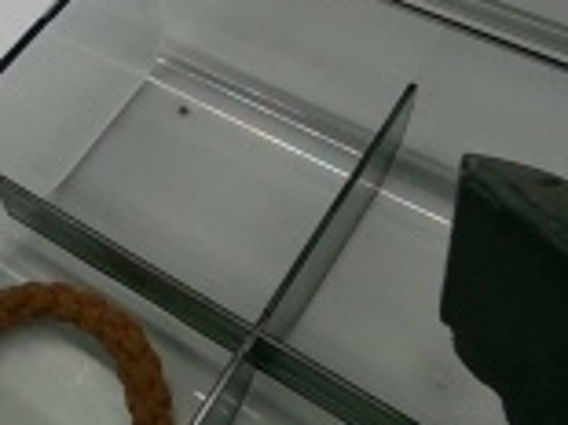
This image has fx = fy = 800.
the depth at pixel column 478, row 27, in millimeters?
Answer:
I'd estimate 145 millimeters.
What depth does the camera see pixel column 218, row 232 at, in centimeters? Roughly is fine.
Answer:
Its depth is about 17 centimeters.
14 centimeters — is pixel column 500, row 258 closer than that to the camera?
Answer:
Yes.
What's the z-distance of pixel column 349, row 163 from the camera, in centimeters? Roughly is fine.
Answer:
Its depth is about 18 centimeters.
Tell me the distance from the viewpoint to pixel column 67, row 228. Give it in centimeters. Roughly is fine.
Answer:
It's about 15 centimeters away.
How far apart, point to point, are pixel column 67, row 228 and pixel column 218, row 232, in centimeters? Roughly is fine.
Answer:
My estimate is 3 centimeters.
